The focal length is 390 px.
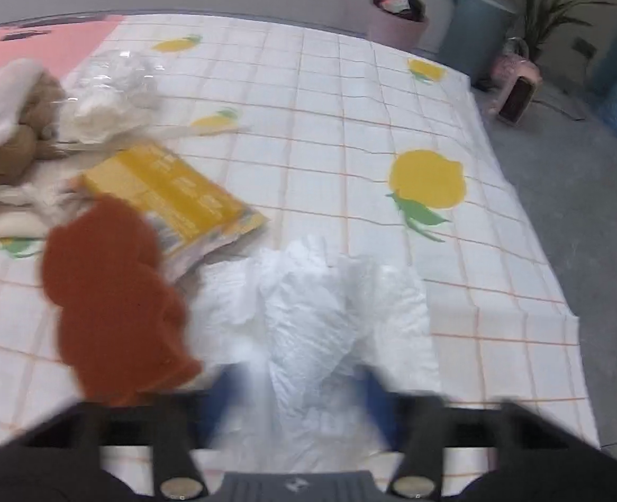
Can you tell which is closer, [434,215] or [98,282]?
[98,282]

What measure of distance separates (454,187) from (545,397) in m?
0.209

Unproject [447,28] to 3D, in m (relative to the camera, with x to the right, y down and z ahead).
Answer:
(0.588, -0.948, 1.420)

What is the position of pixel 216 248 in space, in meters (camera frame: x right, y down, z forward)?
(-0.059, -0.002, 0.254)

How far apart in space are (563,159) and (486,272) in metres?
1.402

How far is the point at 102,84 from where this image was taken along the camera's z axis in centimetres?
28.8

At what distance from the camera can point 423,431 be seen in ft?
0.237

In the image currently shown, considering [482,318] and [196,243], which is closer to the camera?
[196,243]

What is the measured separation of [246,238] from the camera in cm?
27.9

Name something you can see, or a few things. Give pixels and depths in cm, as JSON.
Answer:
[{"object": "counter", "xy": [491, 294], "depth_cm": 29.3}, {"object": "flat packet", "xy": [179, 198], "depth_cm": 25.8}]

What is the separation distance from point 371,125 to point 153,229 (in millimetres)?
261

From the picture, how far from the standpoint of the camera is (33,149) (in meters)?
0.262

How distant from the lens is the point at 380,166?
0.354 m

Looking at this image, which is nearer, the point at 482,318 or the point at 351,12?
the point at 482,318

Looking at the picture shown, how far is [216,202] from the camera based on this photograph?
26.8 cm

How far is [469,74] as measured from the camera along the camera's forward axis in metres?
1.436

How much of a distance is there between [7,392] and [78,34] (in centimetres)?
49.8

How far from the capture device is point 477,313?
279mm
